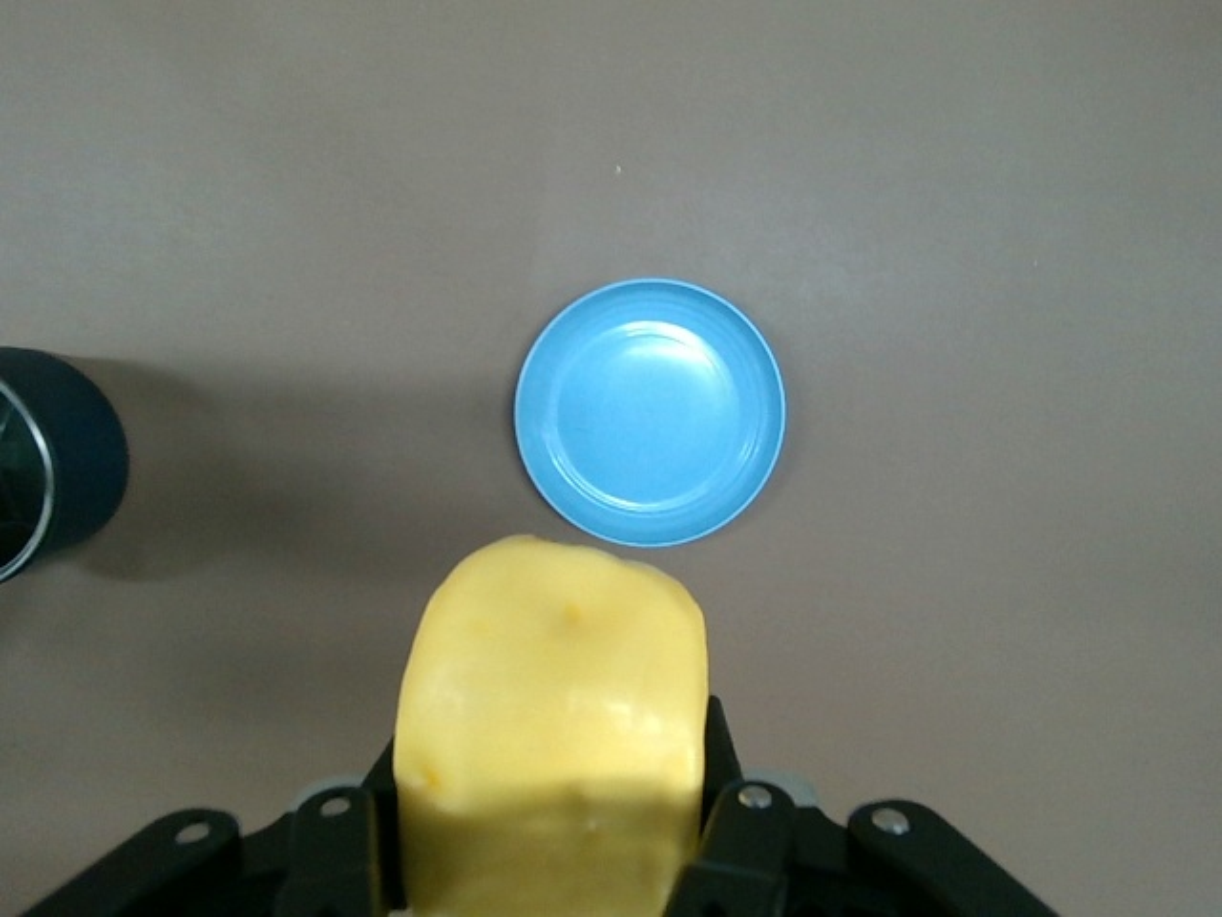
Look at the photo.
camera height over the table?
~0.559 m
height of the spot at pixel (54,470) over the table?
~0.089 m
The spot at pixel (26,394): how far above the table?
~0.081 m
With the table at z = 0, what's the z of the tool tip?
~0.409 m
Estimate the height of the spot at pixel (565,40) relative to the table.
~0.000 m
